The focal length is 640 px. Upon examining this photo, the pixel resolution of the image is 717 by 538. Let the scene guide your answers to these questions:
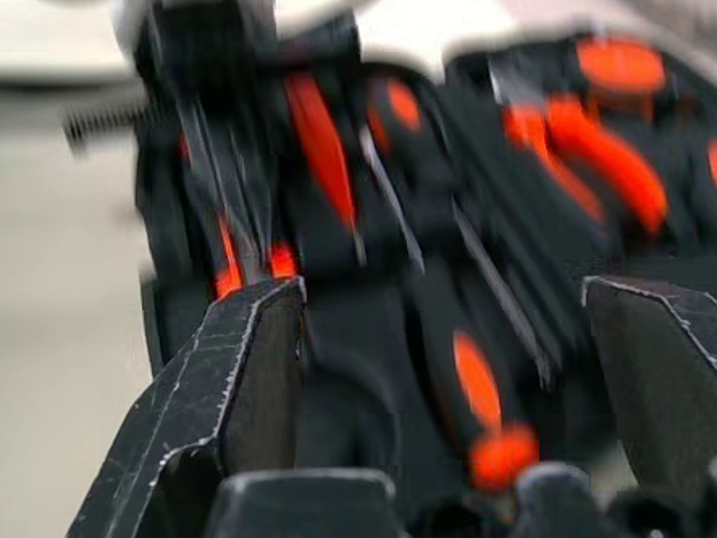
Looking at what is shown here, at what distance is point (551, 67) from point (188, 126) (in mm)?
200

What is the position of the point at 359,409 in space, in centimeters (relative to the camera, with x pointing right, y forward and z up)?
(0.1, 19.5, -4.3)

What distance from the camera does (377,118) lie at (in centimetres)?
29.9

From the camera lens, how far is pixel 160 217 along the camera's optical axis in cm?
24.3

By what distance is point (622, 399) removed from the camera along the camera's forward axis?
3.71 inches

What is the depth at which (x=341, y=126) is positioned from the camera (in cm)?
29.9

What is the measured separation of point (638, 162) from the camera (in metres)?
0.27

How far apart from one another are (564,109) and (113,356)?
0.734ft

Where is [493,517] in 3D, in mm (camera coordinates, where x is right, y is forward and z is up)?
(12, 57, -23)

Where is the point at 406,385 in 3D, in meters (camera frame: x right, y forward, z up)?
(0.015, 0.198, -0.036)

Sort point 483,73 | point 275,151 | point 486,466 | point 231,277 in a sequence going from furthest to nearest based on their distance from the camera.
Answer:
1. point 483,73
2. point 275,151
3. point 231,277
4. point 486,466

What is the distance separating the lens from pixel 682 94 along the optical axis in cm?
31.6

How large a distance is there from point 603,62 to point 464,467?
0.803ft

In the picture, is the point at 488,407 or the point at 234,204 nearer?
the point at 488,407

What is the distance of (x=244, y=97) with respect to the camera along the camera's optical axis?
0.25m

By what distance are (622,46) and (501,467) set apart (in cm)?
26.7

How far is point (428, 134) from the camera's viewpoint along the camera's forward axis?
11.42 inches

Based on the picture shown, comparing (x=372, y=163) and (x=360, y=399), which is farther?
(x=372, y=163)

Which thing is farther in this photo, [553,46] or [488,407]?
[553,46]

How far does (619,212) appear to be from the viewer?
0.851 feet

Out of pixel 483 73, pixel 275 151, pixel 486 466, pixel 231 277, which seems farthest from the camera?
pixel 483 73

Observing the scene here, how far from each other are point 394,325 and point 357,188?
76mm

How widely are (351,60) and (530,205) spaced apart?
0.12 m
